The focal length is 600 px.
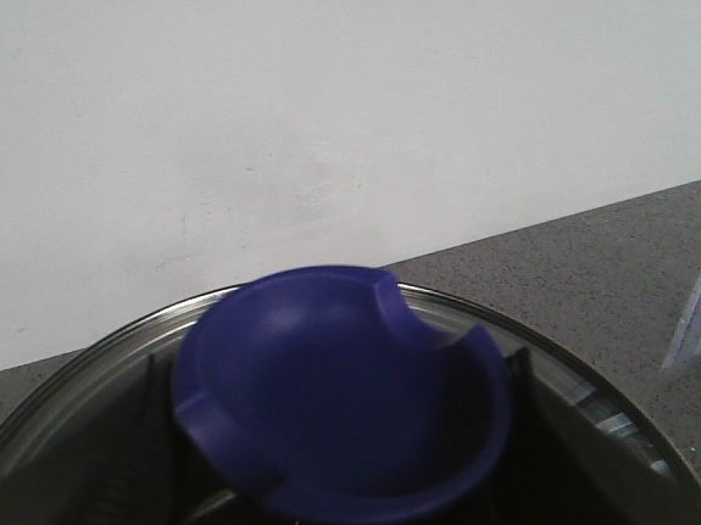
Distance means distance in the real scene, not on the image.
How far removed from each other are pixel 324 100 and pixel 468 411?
0.298 m

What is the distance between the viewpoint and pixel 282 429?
10.8 centimetres

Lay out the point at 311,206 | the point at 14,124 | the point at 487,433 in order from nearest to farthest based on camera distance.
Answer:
the point at 487,433, the point at 14,124, the point at 311,206

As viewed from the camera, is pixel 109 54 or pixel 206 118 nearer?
pixel 109 54

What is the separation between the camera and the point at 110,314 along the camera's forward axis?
389 mm

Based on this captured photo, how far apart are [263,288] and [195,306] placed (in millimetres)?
69

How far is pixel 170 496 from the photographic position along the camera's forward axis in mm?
102

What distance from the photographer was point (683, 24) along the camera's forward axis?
18.32 inches

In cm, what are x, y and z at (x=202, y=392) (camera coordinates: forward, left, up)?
(9.7, 2.4, -2.1)

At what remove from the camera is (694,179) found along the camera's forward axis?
1.910 feet

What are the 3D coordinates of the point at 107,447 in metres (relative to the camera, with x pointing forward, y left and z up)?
(0.078, 0.031, -0.023)

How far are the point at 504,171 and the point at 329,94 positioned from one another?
17.1cm

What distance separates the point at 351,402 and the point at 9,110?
0.270 m

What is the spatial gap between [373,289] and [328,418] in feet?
0.092

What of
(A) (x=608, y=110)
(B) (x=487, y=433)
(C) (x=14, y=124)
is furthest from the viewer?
(A) (x=608, y=110)

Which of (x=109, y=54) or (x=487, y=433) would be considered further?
(x=109, y=54)

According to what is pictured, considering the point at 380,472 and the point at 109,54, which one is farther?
the point at 109,54

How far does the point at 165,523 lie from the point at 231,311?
3.8 cm

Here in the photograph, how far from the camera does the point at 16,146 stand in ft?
1.009

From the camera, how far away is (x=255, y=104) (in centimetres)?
35.3

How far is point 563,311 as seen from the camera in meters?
0.423

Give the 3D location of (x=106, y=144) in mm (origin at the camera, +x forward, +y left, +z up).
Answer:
(327, 134, 65)

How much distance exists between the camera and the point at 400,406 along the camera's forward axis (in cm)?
11.3
